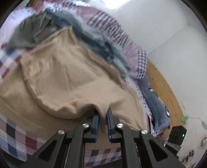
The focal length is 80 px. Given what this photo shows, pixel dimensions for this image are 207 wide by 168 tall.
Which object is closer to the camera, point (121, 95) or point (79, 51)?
point (79, 51)

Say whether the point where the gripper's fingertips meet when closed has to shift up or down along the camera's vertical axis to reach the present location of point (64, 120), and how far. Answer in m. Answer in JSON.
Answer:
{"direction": "down", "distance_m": 0.023}

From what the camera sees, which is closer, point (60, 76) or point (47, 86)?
point (47, 86)

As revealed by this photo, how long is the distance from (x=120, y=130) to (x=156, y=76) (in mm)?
1379

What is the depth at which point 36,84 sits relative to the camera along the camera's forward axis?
0.375 ft

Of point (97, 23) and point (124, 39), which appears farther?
point (124, 39)

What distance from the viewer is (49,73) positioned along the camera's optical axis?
0.477 ft

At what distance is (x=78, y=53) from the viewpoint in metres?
0.260

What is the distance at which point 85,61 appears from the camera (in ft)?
0.892

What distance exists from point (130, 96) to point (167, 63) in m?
1.280

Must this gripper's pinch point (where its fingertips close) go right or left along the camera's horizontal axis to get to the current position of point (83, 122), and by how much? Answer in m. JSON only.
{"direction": "left", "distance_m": 0.036}

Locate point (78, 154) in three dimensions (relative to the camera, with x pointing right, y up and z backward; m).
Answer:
(-0.017, -0.047, -0.042)

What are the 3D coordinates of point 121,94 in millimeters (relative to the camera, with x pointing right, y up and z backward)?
(83, -22, -334)

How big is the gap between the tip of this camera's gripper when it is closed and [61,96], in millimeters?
88

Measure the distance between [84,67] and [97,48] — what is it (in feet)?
0.879

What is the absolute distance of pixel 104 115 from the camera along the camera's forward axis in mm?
108

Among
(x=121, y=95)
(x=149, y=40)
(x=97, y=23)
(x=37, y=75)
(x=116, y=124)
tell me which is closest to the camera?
(x=116, y=124)

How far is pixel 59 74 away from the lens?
0.537 feet

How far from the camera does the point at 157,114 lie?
0.590 meters

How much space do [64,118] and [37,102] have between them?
0.194 feet

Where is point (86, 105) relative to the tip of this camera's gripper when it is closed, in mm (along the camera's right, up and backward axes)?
(-23, 11, 13)

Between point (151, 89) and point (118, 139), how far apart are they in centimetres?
105.8

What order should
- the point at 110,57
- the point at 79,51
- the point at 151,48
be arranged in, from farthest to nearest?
the point at 151,48
the point at 110,57
the point at 79,51

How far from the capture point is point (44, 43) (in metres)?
0.148

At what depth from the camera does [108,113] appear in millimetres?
109

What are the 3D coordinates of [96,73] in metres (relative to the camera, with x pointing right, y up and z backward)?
(-0.017, 0.059, -0.280)

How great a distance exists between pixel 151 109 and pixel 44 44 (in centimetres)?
90.8
